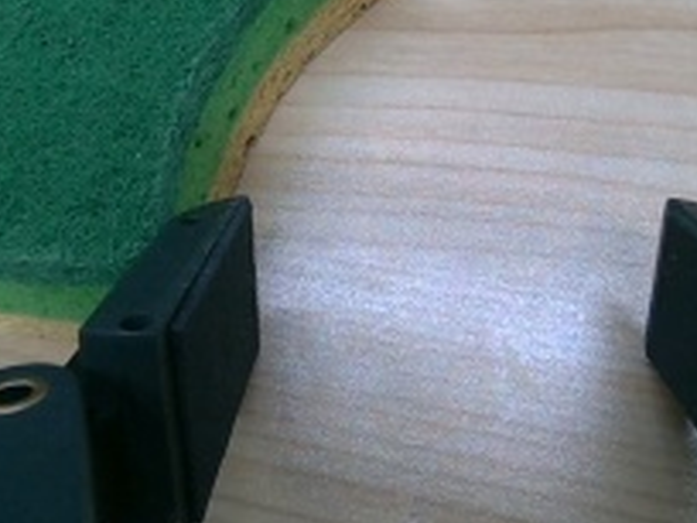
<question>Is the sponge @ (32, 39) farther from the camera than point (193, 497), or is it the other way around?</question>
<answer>The sponge @ (32, 39) is more distant.</answer>
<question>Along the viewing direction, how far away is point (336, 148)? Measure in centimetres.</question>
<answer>Around 12.5 centimetres.</answer>
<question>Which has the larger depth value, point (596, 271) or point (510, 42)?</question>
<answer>Point (510, 42) is the more distant one.</answer>
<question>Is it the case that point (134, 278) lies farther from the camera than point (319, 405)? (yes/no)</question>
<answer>no</answer>
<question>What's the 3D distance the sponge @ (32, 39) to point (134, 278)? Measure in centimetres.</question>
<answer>That's roughly 4.7 centimetres.</answer>
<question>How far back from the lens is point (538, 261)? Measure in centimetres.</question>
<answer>Looks like 11.4 centimetres.</answer>
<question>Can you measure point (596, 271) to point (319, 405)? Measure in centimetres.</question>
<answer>Best guess: 4.7 centimetres.</answer>
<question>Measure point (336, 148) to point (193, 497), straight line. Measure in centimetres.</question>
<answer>It's about 7.0 centimetres.</answer>
